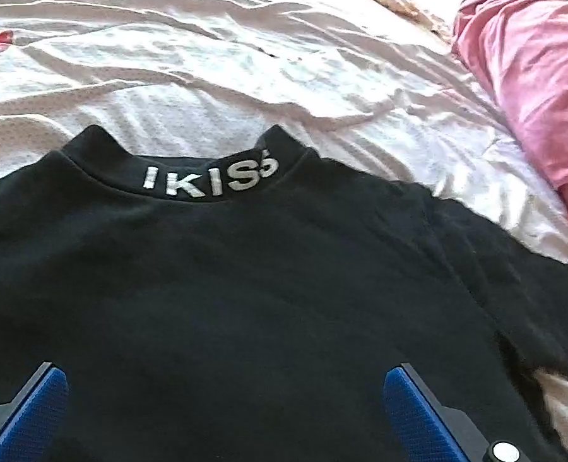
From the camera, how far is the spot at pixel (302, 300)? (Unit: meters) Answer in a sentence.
In camera coordinates, the spot at pixel (302, 300) has a depth of 0.213 m.
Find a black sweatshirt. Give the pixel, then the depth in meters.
(173, 315), 0.180 m
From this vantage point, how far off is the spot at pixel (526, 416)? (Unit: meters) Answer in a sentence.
Measured from the camera, the spot at pixel (526, 416) is 0.214 m away.
